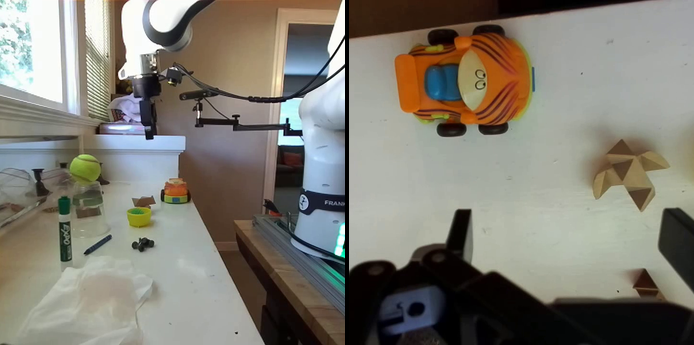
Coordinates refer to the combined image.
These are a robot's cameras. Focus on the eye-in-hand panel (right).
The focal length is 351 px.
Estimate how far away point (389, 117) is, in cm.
38.5
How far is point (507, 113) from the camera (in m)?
0.333
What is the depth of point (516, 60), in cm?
32.4
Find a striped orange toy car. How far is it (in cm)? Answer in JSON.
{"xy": [467, 81], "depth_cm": 31.2}
